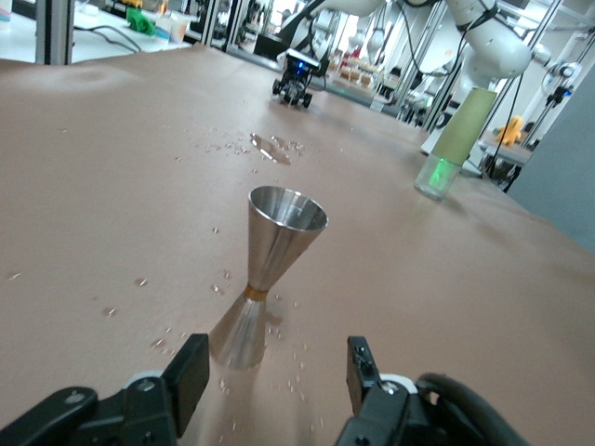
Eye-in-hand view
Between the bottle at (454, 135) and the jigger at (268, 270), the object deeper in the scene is the bottle.
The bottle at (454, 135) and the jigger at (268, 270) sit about 66.2 cm from each other.
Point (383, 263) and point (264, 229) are 28.6 cm apart.
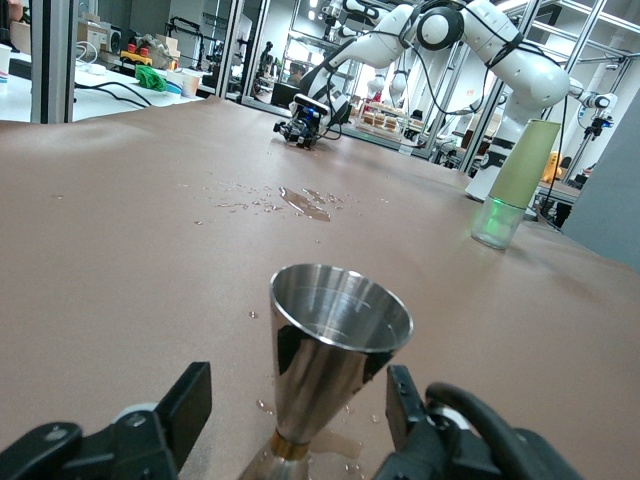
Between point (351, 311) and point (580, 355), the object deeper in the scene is point (580, 355).
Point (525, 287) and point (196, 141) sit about 67.4 cm from each other.
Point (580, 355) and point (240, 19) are 168.6 cm apart.
